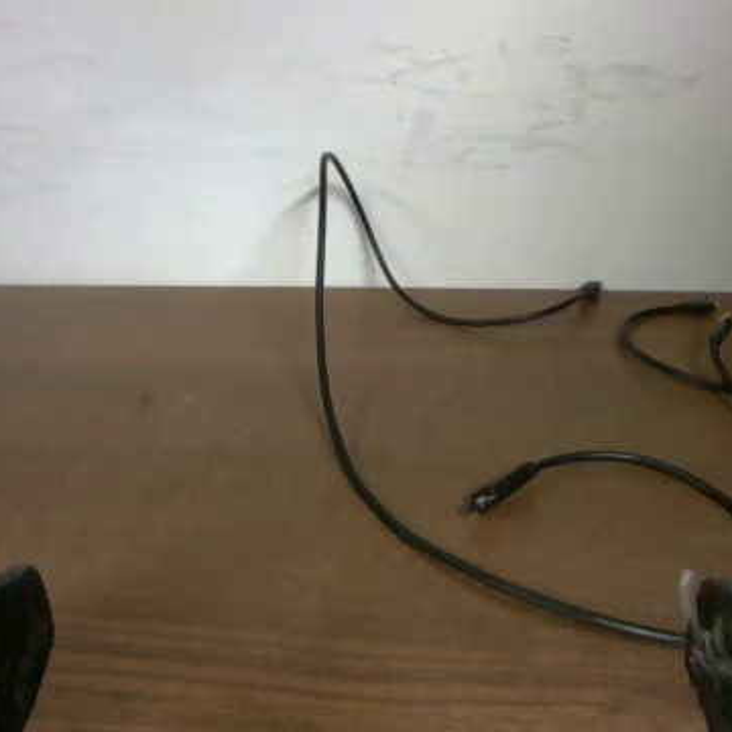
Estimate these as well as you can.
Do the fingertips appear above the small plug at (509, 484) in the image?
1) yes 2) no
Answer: 2) no
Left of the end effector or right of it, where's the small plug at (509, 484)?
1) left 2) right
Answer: 2) right
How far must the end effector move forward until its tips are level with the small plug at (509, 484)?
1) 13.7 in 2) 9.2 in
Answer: 2) 9.2 in
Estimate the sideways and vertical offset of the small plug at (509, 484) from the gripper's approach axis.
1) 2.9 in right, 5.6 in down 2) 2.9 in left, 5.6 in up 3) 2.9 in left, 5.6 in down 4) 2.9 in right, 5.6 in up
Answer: 1) 2.9 in right, 5.6 in down
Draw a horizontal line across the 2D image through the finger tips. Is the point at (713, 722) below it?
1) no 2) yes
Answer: 2) yes
